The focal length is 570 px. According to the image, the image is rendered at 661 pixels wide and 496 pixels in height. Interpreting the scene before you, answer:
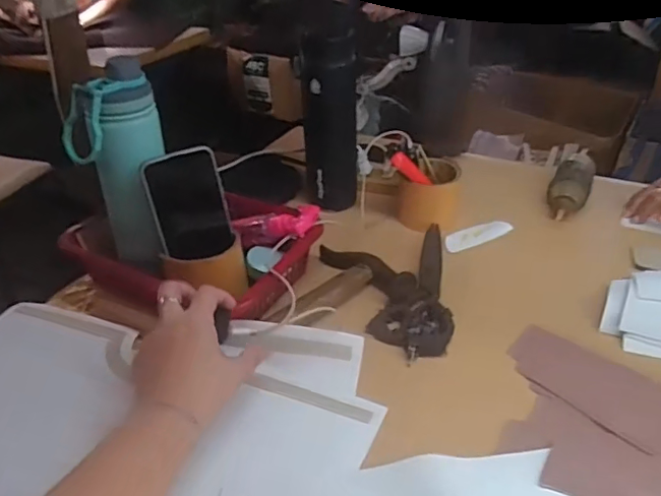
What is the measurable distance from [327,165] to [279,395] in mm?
341

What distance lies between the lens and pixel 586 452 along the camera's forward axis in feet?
1.530

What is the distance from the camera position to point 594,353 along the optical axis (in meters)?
0.573

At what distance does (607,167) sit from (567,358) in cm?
149.8

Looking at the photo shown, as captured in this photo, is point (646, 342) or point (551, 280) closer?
point (646, 342)

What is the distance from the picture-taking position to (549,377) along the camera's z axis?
0.541m

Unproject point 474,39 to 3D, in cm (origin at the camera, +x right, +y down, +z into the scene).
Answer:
(68.5, -99.5, 269.7)

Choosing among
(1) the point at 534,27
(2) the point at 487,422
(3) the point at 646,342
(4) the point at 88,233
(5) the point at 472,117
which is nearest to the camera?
(2) the point at 487,422

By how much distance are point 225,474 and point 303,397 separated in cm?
9.8

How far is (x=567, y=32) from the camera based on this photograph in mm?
2479

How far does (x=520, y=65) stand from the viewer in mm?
2571

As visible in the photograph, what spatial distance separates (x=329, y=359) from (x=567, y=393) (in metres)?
0.224

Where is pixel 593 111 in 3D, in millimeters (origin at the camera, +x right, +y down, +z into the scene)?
(1036, -539, 2233)

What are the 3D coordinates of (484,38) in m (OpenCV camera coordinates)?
(0.712, -0.970, 2.616)

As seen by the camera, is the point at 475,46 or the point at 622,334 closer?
the point at 622,334

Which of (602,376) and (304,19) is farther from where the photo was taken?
(304,19)

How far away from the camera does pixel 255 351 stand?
51.5cm

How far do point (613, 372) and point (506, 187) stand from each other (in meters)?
0.335

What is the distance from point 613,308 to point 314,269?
333 millimetres

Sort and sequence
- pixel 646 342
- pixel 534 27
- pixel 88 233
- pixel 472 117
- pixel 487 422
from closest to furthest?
pixel 487 422
pixel 646 342
pixel 88 233
pixel 472 117
pixel 534 27

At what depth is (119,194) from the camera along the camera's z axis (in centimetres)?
59.9

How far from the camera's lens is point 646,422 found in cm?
49.7

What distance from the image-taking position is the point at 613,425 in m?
0.494
